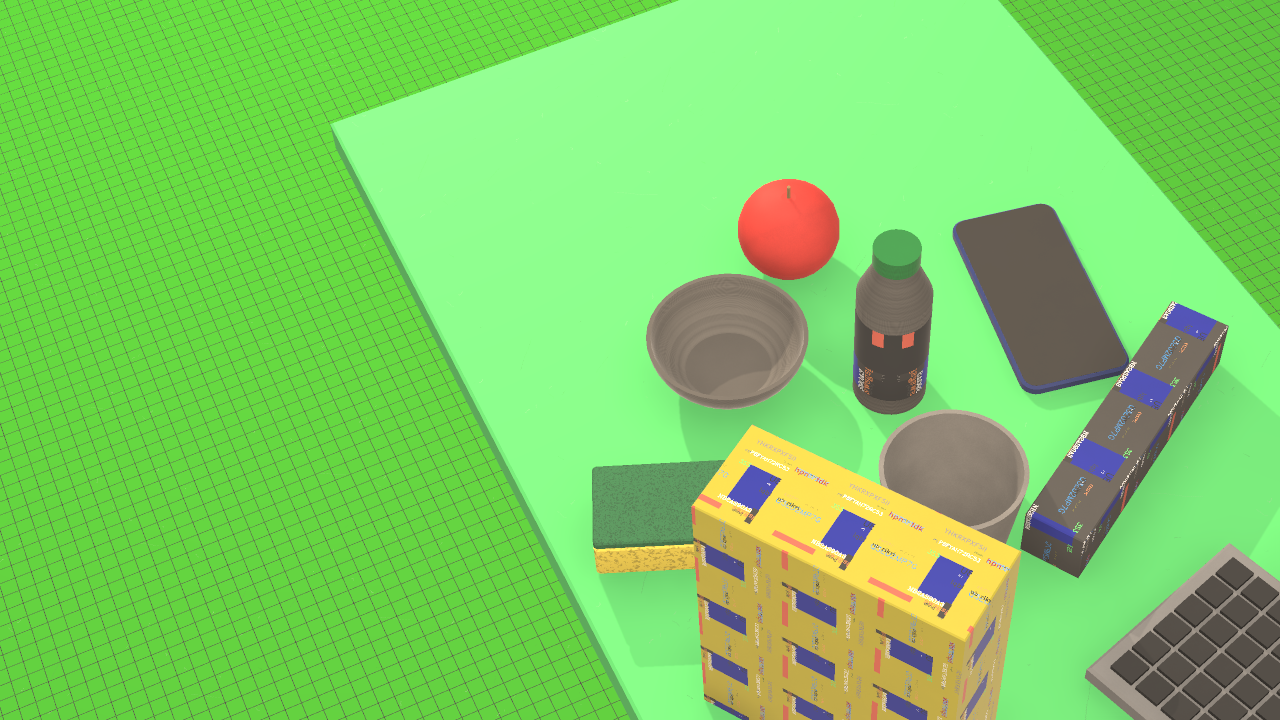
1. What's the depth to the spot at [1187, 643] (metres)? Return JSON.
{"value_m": 1.2}
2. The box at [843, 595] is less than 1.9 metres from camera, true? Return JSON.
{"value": true}
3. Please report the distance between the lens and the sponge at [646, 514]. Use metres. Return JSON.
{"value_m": 1.3}
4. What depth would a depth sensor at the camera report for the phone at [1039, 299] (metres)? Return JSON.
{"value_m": 1.4}
